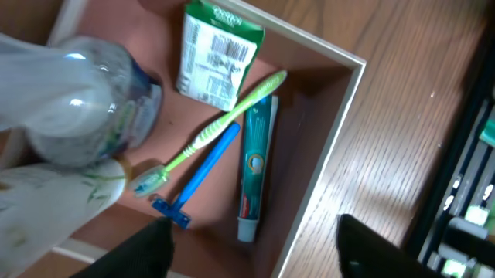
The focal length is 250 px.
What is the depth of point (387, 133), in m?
0.278
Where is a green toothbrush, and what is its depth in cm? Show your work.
Pixel: (151, 180)
Edges: (135, 192), (285, 78)
Apparent size = √((285 - 135)² + (192 - 78)²) = 188 px
True size ≈ 18.1 cm
Depth = focal length · true size / apparent size = 250 · 18.1 / 188 = 24.1 cm
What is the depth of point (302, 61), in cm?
21.1
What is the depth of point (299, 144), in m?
0.251
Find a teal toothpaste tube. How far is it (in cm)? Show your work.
Pixel: (260, 114)
Edges: (240, 240), (263, 99)
Apparent size = √((263 - 240)² + (240 - 99)²) = 143 px
True size ≈ 14.0 cm
Depth = focal length · true size / apparent size = 250 · 14.0 / 143 = 24.5 cm
